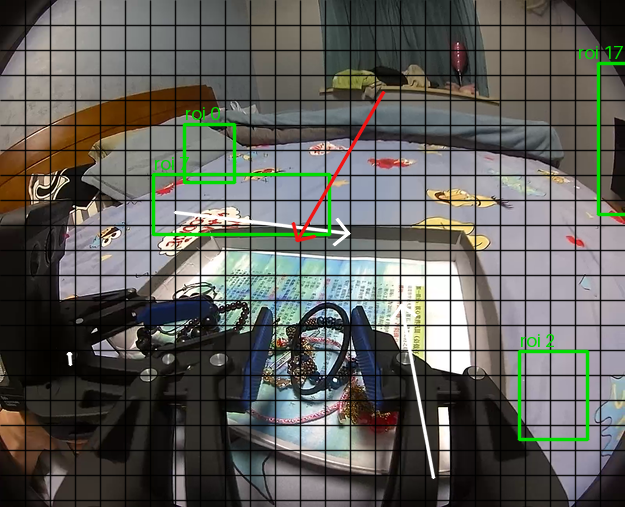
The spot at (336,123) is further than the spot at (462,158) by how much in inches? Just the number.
13.0

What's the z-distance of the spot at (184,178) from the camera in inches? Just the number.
28.8

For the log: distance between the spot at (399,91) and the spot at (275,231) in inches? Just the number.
81.3

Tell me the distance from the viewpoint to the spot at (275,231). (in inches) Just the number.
10.1

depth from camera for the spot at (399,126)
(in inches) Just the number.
32.8

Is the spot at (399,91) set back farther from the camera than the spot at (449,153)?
yes

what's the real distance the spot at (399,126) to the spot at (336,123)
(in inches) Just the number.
10.6

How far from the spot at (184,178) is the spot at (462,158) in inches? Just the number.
36.3

